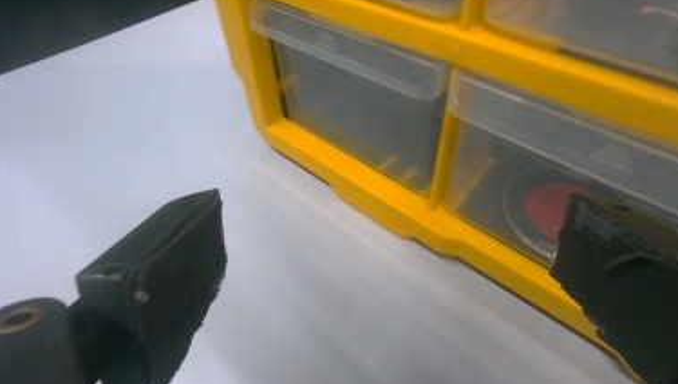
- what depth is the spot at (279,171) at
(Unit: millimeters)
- About 264 mm
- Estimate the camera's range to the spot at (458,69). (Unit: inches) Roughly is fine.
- About 6 in
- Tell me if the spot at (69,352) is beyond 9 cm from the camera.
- No
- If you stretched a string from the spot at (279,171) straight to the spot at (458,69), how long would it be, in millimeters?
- About 152 mm
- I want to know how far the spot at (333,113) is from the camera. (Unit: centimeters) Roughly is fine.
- About 22 cm
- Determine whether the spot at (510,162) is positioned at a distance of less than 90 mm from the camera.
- No
